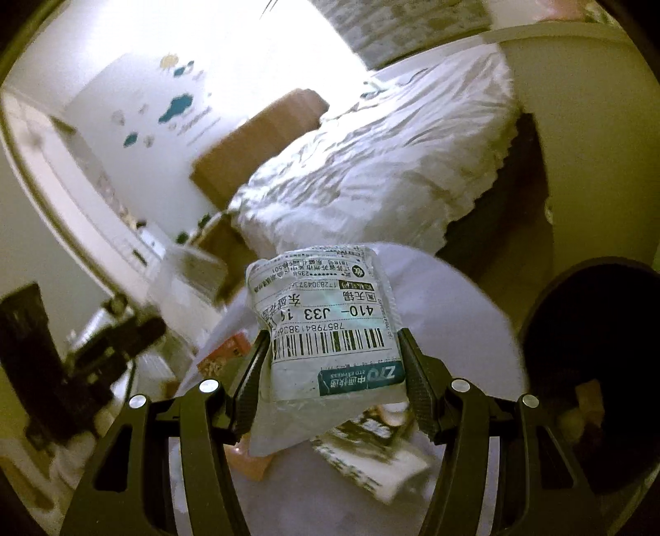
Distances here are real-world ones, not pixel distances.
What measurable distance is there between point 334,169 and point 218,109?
1.813 meters

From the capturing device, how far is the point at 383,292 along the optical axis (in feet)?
0.393

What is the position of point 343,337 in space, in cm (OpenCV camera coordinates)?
(0.5, 2.5, 9.9)

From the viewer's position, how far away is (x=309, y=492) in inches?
6.91

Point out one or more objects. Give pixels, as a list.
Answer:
- round black bin [598,371]

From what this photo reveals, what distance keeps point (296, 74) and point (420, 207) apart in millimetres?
2596

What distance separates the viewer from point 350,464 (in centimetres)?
15.8

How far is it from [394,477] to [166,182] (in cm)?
255.8

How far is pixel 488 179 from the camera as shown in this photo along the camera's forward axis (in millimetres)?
632

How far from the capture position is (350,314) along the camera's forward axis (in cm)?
10.6

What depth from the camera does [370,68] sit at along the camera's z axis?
159.7 centimetres

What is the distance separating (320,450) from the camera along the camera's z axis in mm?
177

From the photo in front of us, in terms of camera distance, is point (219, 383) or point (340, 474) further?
point (340, 474)

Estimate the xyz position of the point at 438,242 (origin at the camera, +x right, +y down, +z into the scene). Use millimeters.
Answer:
(254, -79, 567)

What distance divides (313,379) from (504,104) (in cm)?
110.6

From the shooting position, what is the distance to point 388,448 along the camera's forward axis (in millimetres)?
160

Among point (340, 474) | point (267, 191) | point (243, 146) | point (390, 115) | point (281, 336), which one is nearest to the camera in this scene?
point (281, 336)

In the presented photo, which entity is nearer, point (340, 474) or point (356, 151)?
point (340, 474)
